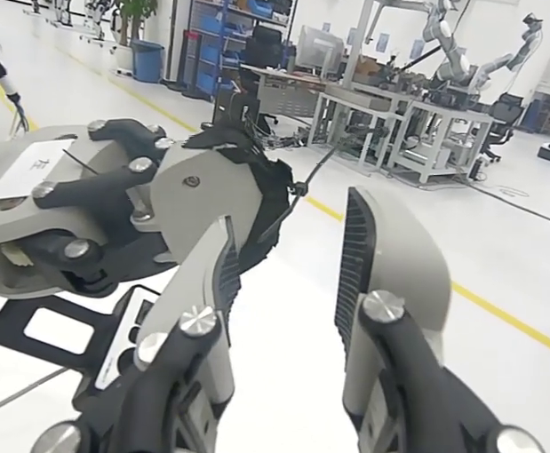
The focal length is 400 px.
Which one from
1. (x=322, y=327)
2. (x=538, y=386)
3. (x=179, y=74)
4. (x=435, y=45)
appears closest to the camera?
(x=322, y=327)

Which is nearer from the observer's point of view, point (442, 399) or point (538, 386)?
point (442, 399)

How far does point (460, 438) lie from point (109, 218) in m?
0.123

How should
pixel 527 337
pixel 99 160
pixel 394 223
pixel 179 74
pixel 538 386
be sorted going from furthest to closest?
pixel 179 74, pixel 527 337, pixel 538 386, pixel 99 160, pixel 394 223

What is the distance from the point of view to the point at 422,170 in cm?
402.5

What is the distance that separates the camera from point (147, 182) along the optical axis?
0.139 meters

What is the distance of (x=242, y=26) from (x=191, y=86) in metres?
0.966

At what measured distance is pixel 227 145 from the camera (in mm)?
131

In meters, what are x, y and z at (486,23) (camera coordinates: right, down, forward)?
(3.083, -2.954, 5.529)

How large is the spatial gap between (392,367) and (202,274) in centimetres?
4.9

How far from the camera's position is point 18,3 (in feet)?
20.351

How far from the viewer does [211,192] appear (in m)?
0.138

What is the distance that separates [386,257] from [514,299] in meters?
2.628

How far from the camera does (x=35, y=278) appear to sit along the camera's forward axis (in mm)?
157

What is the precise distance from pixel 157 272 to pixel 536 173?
6588mm

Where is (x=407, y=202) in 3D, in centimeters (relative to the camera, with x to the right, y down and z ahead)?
(118.3, -21.4, 346.1)

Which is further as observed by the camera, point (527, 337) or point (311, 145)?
point (311, 145)

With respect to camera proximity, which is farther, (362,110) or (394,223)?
(362,110)

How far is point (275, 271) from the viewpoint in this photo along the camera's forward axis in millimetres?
751

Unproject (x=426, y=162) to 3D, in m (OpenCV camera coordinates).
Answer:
(1.586, -0.677, 4.043)

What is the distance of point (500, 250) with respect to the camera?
2920 millimetres

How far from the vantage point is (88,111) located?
365.3cm

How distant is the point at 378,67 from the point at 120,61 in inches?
134.59
